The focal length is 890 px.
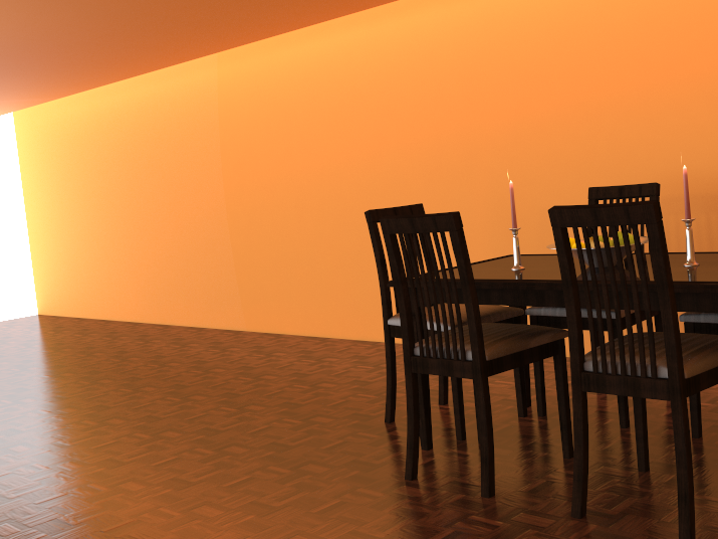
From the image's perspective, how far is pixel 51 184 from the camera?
24.8 ft

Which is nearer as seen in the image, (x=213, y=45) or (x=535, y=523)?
(x=535, y=523)

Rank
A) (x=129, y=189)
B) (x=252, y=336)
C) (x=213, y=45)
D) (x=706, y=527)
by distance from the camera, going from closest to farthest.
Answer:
(x=706, y=527)
(x=213, y=45)
(x=252, y=336)
(x=129, y=189)

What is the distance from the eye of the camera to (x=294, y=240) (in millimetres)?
5440

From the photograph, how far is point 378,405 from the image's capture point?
3623 millimetres

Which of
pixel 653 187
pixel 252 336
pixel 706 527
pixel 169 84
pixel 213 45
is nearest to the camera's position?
pixel 706 527

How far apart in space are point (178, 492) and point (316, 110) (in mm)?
2870

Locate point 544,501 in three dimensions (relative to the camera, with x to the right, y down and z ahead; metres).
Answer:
(0.50, 0.63, 2.43)

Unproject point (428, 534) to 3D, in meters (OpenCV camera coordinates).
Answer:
(0.18, 0.67, 2.28)

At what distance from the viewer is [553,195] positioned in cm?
411

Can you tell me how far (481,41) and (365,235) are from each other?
4.25 feet

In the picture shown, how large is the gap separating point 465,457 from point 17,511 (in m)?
1.41

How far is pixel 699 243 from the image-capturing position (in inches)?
144

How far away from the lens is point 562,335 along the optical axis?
2.71 metres

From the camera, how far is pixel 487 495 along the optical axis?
2.49 metres

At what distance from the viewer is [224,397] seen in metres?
4.03

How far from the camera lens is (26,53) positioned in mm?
4494

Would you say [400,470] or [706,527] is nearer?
[706,527]

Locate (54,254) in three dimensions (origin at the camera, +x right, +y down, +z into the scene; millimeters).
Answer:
(-2630, -127, 7695)

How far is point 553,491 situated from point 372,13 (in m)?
3.04

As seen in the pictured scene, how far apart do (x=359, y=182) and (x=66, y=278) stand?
365 cm

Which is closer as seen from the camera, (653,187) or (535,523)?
(535,523)

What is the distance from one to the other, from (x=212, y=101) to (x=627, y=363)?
166 inches
